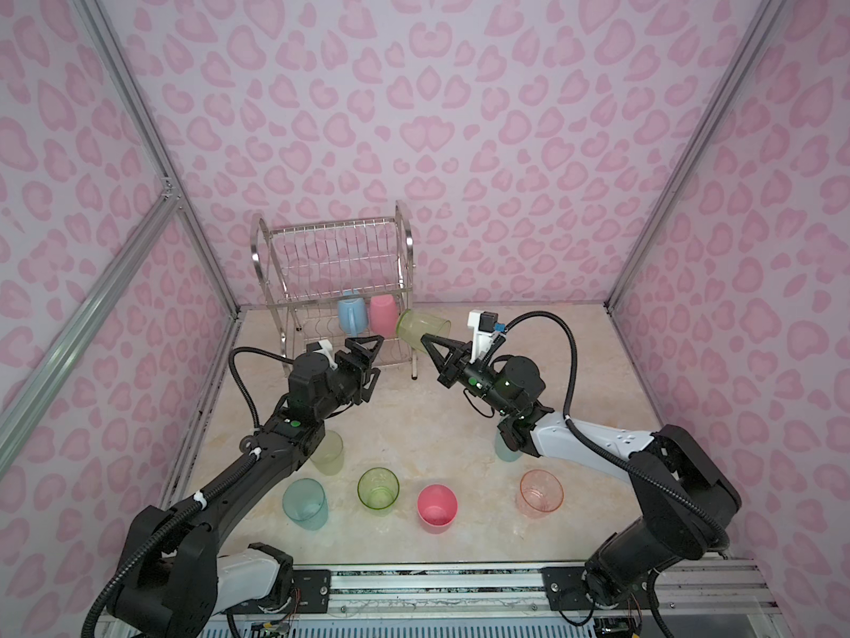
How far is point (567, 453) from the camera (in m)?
0.60
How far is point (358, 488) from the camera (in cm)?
79.0
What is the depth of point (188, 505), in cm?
45.1
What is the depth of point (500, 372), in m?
0.65
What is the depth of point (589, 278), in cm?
120.0
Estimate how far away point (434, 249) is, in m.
1.12
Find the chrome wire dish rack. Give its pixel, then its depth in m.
(356, 262), 1.173 m
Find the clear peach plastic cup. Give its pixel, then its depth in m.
(540, 493), 0.858 m
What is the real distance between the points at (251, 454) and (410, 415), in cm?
50.5
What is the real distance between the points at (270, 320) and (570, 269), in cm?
85.7
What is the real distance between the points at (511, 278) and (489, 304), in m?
0.11
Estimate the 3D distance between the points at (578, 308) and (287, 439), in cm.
99.1
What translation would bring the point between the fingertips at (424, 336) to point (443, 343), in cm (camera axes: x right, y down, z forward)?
3.5, 1.3, -2.9
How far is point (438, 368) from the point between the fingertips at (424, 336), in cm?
6.6
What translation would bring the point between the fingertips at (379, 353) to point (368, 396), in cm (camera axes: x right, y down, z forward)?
-2.0, 8.4, -2.8
